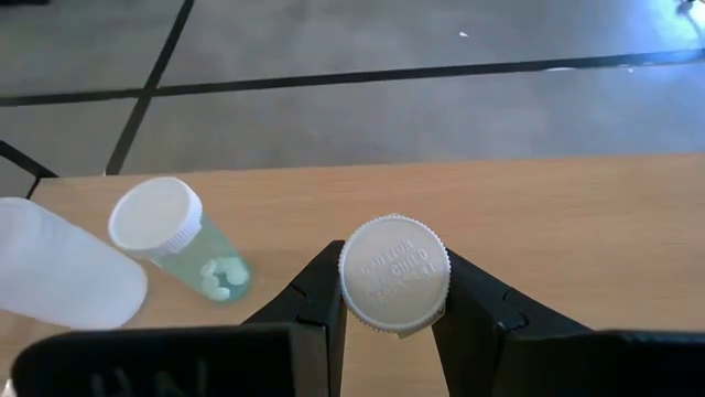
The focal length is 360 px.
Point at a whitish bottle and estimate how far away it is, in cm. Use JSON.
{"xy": [55, 277], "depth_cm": 12.2}
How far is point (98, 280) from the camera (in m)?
0.139
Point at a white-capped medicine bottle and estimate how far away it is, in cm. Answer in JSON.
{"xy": [393, 274], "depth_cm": 8.4}
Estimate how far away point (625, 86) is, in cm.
154.5
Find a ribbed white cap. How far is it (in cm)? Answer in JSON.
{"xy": [350, 289], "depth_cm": 8.3}
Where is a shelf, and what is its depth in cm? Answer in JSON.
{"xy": [529, 210], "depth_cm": 16.8}
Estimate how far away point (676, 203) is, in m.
0.165
